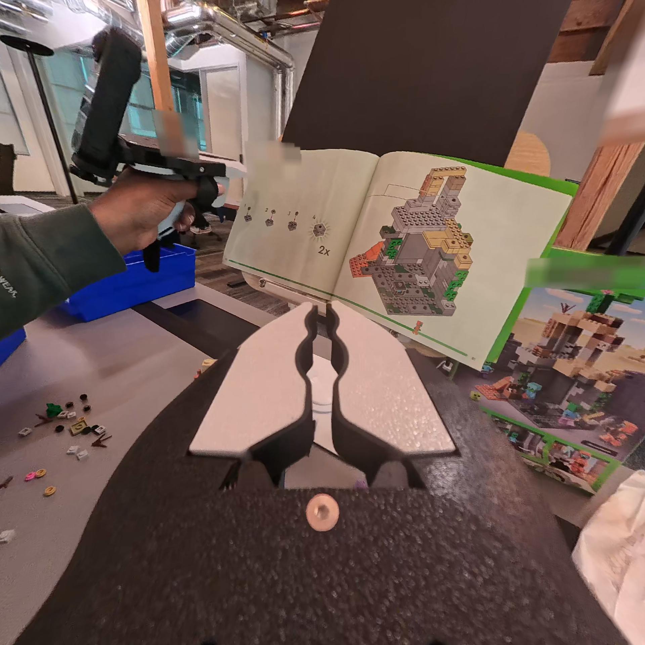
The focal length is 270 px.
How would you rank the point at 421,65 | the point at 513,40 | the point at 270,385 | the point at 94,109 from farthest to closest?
the point at 421,65 > the point at 513,40 > the point at 94,109 > the point at 270,385

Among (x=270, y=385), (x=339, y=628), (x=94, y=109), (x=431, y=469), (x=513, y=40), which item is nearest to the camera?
(x=339, y=628)

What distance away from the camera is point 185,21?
10.836ft

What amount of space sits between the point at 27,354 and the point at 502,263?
27.22 inches

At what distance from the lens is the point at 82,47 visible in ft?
14.049

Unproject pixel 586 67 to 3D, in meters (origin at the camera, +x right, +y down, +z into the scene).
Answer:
(3.909, -3.780, 4.014)

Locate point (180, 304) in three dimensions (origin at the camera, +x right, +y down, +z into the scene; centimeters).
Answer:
(-34.3, -4.3, 65.5)

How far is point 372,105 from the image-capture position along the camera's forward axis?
321 mm

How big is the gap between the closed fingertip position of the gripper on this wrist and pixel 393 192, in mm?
205

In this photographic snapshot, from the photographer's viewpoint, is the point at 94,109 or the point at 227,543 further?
the point at 94,109

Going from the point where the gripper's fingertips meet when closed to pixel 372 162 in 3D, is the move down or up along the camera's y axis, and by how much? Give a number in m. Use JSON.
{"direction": "up", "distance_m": 0.176}

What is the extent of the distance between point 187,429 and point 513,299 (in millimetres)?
286

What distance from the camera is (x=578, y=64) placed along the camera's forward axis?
13.215 feet

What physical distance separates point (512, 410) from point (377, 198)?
0.310 metres

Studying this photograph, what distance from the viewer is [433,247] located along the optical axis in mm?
268

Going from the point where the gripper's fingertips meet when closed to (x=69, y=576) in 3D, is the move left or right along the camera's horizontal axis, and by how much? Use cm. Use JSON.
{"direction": "left", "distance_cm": 4.2}

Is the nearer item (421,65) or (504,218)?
(504,218)

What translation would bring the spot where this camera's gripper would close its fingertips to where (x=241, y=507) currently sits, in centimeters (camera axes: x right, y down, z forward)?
(-1.5, 4.3, -9.4)

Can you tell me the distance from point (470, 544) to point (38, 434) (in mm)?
473

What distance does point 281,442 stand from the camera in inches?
2.65

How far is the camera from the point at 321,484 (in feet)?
1.012

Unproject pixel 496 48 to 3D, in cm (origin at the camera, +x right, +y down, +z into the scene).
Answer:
(17.3, -27.3, 26.9)

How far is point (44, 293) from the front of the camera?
0.274 meters

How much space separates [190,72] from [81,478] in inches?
275.07

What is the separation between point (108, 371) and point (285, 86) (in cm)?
561.5

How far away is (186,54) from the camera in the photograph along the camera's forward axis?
179.40 inches

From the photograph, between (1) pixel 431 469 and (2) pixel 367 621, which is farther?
(1) pixel 431 469
